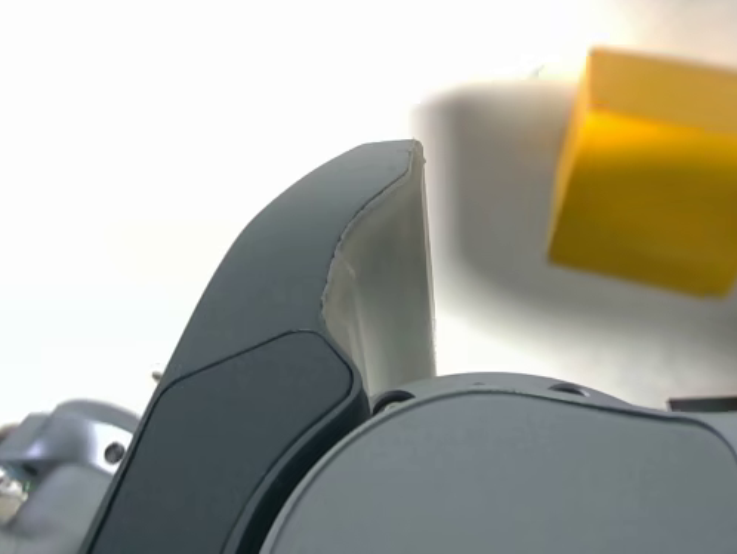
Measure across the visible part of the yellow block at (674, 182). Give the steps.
Real size ≈ 5.2 cm
Edges: (652, 284), (701, 67)
Size in the image = √((701 - 652)² + (284 - 67)²) = 222 px
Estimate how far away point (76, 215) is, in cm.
23.4
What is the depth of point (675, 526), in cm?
4.9
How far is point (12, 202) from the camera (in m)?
0.24
